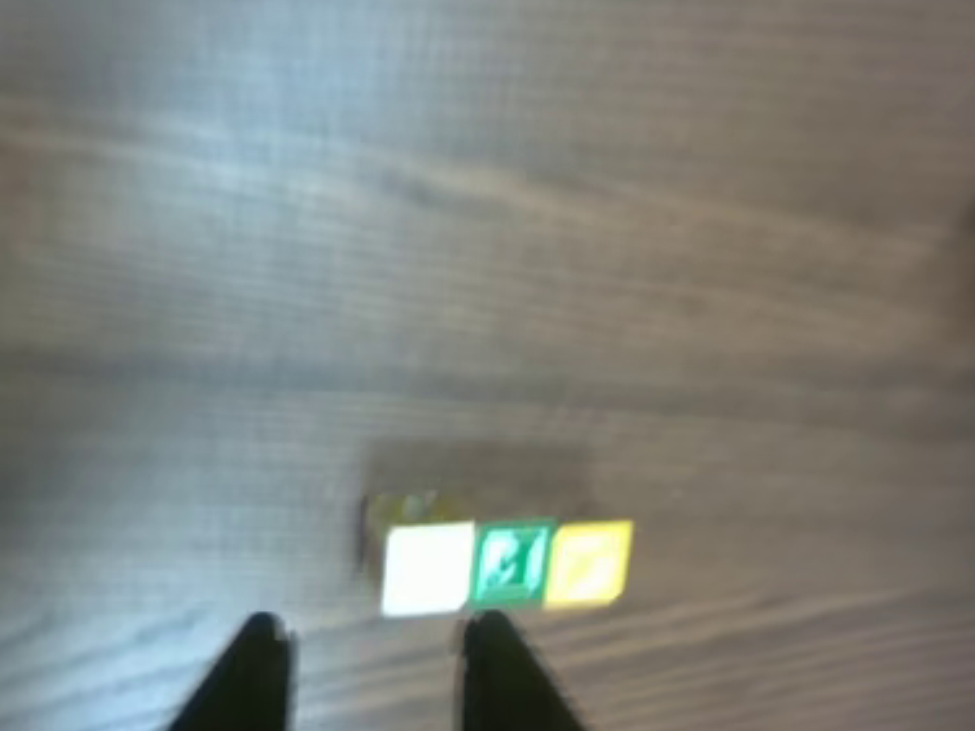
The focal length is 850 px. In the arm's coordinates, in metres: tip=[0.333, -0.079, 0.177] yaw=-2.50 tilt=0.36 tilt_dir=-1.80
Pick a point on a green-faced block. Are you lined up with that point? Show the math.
Green-faced block: pixel (512, 543)
Going straight down, the gripper lands at: (198, 341)
Gap right in the image ≈ 0.099 m
Gap up in the image ≈ -0.069 m
Image right, in the arm's axes = (cos(yaw), sin(yaw)) = (cos(-2.50), sin(-2.50)) = (-0.801, -0.598)
Image up, in the arm's axes = (-sin(yaw), cos(yaw)) = (0.598, -0.801)
Move = gap right × image right + gap up × image up = 0.099 × (-0.801, -0.598) + (-0.069) × (0.598, -0.801) = (-0.121, -0.004) m
Goal = tip + move = (0.333, -0.079) + (-0.121, -0.004) = (0.212, -0.083) m
Distance to move = √((-0.121)² + (-0.004)²) = 0.121 m
Lined up (within 0.02 m)? 0.121 ≥ 0.02, so no
